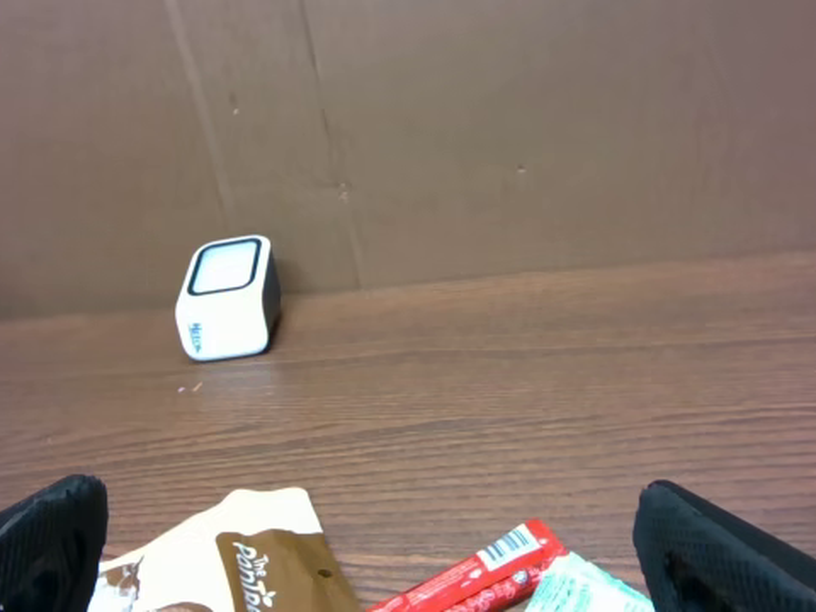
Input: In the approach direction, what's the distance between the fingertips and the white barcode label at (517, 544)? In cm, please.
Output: about 14.0 centimeters
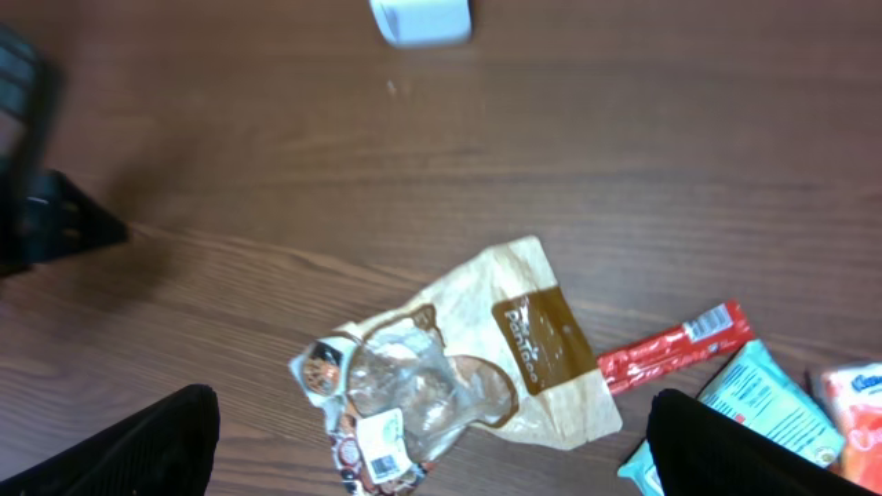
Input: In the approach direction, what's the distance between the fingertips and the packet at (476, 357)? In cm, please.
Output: about 19.7 centimeters
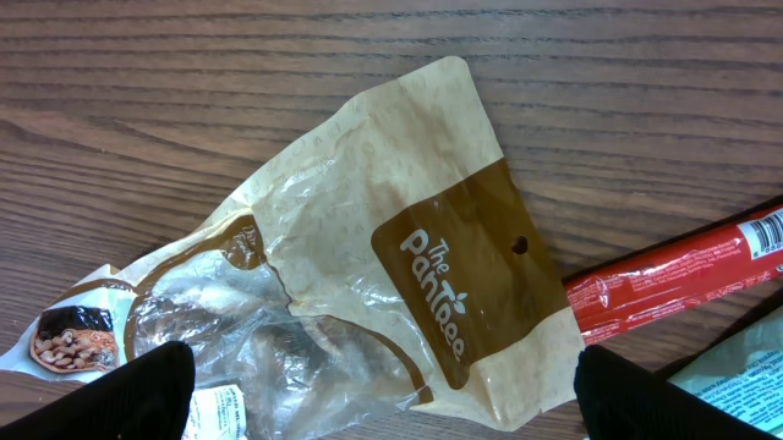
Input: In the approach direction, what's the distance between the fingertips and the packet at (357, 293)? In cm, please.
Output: about 5.3 centimeters
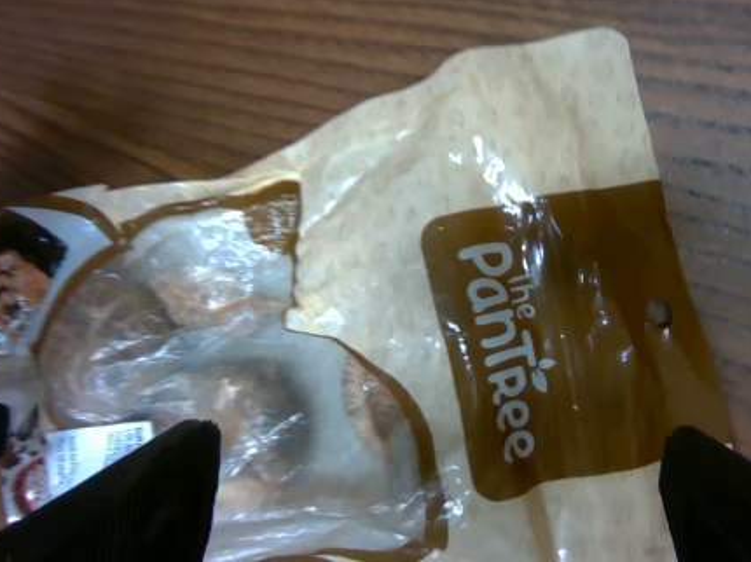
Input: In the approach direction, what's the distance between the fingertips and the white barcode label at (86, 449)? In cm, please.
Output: about 6.1 centimeters
